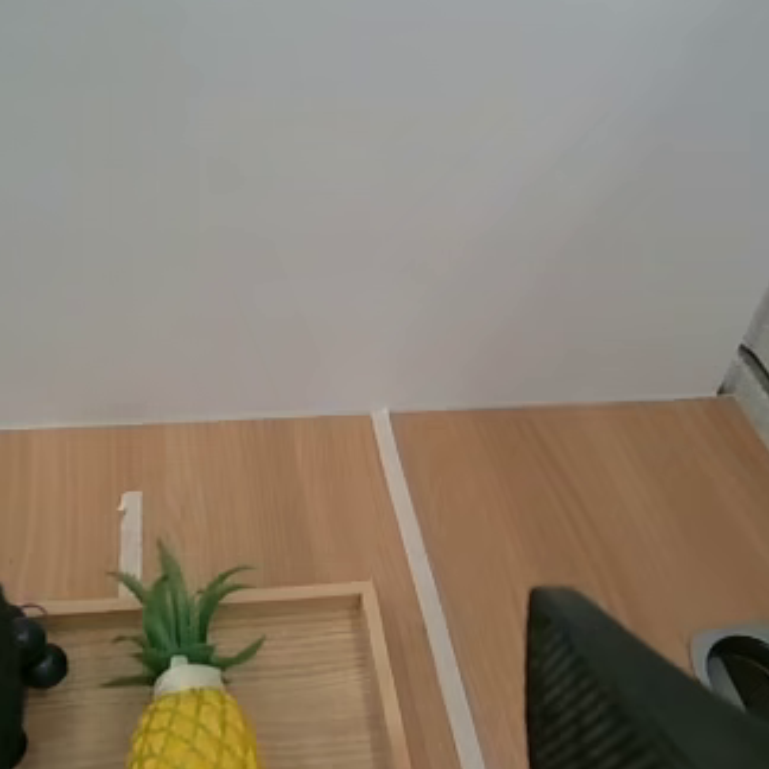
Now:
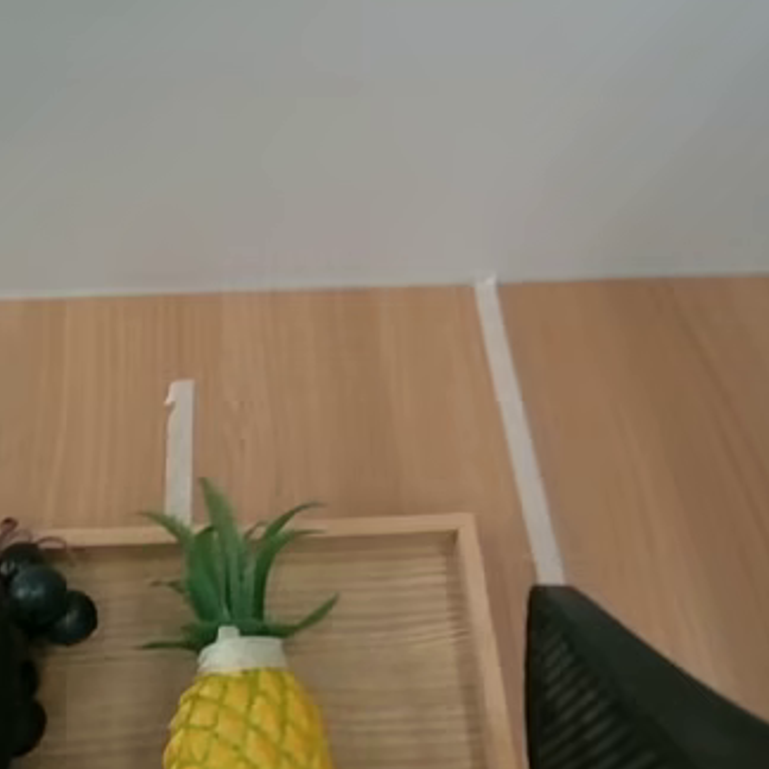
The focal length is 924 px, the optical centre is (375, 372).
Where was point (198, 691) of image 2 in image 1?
[155, 706]
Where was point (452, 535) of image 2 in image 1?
[357, 599]
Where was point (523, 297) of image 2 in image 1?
[411, 424]
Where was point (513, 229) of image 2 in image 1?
[400, 367]
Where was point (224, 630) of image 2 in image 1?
[175, 659]
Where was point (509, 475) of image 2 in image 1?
[402, 558]
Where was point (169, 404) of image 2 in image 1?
[122, 510]
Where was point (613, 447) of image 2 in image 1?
[486, 534]
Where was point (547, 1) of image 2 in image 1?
[412, 193]
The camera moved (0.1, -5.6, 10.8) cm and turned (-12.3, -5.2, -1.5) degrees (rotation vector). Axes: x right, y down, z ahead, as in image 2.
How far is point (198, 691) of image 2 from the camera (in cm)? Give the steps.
Match in image 1: (155, 706)
Lens distortion: small
With the camera's turn undone = (155, 706) rotated by (12.3, 5.2, 1.5) degrees = (245, 487)
Shift in y = 487 - 691 = -204 px
Pixels from centre = 487 - 372 = 115 px
Depth = (focal length * move down - pixels from centre * move ahead) / shift = (924 * (-5.6) - 115 * 10.8) / (-204) = (-5174.4 - 1242) / (-204) = -6416.4 / (-204) = 31.5 cm
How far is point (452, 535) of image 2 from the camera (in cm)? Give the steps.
Match in image 1: (357, 599)
Lens distortion: small
With the camera's turn undone = (357, 599) rotated by (12.3, 5.2, 1.5) degrees = (437, 397)
Shift in y = 397 - 535 = -138 px
Pixels from centre = 397 - 372 = 25 px
Depth = (focal length * move down - pixels from centre * move ahead) / shift = (924 * (-5.6) - 25 * 10.8) / (-138) = (-5174.4 - 270) / (-138) = -5444.4 / (-138) = 39.5 cm
